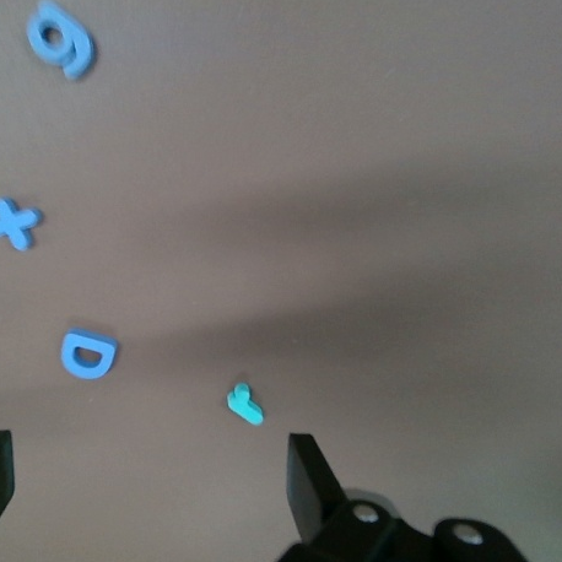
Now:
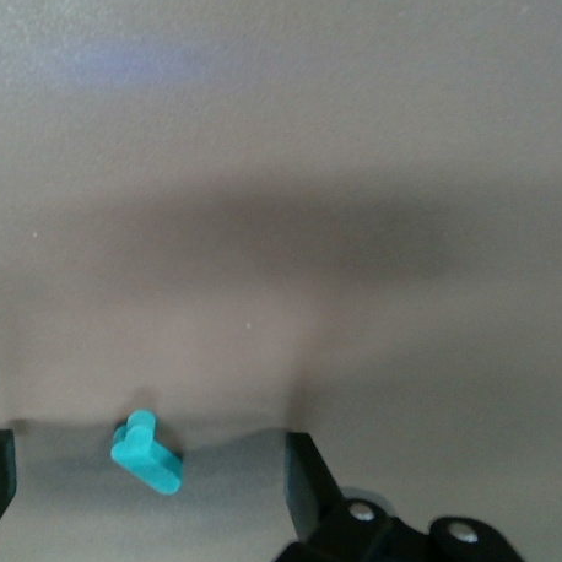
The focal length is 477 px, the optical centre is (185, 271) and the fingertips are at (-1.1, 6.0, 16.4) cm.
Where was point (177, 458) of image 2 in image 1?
[261, 406]
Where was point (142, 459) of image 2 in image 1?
[243, 407]
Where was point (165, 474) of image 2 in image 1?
[255, 414]
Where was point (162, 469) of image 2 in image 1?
[254, 412]
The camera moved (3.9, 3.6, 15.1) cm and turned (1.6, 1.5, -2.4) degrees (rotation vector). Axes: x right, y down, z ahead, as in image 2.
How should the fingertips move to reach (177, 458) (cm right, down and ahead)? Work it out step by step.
Same point in image 1: (261, 406)
Lens distortion: small
Without the rotation = (261, 406) rotated by (-1.6, -1.5, 2.4) degrees = (243, 423)
Parallax in x = 243 - 177 = 66 px
Pixels from centre = 243 - 185 = 58 px
Depth = (focal length * move right - pixels from centre * move ahead) / parallax = (477 * 3.9 - 58 * 15.1) / 66 = (1860.3 - 875.8) / 66 = 984.5 / 66 = 14.9 cm
Right of the camera = (x - centre x) * depth / focal length = (177 - 185) * 14.9 / 477 = -0.2 cm
Down from the camera = (y - centre y) * depth / focal length = (458 - 271) * 14.9 / 477 = 5.8 cm
From the fingertips = (right, down, depth) - fingertips = (-0.2, 5.8, 14.9) - (-1.1, 6.0, 16.4) = (0.9, -0.2, -1.5) cm
If I closed now, would that point be between the fingertips? yes
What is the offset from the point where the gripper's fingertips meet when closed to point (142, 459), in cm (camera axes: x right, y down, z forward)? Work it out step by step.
Same point in image 1: (243, 407)
Lens distortion: small
Without the rotation = (243, 407) rotated by (-1.6, -1.5, 2.4) degrees = (225, 423)
Parallax in x = 225 - 142 = 83 px
Pixels from centre = 225 - 185 = 40 px
Depth = (focal length * move right - pixels from centre * move ahead) / parallax = (477 * 3.9 - 40 * 15.1) / 83 = (1860.3 - 604) / 83 = 1256.3 / 83 = 15.1 cm
Right of the camera = (x - centre x) * depth / focal length = (142 - 185) * 15.1 / 477 = -1.4 cm
Down from the camera = (y - centre y) * depth / focal length = (459 - 271) * 15.1 / 477 = 6.0 cm
From the fingertips = (right, down, depth) - fingertips = (-1.4, 6.0, 15.1) - (-1.1, 6.0, 16.4) = (-0.3, 0.0, -1.3) cm
If I closed now, would that point be between the fingertips? yes
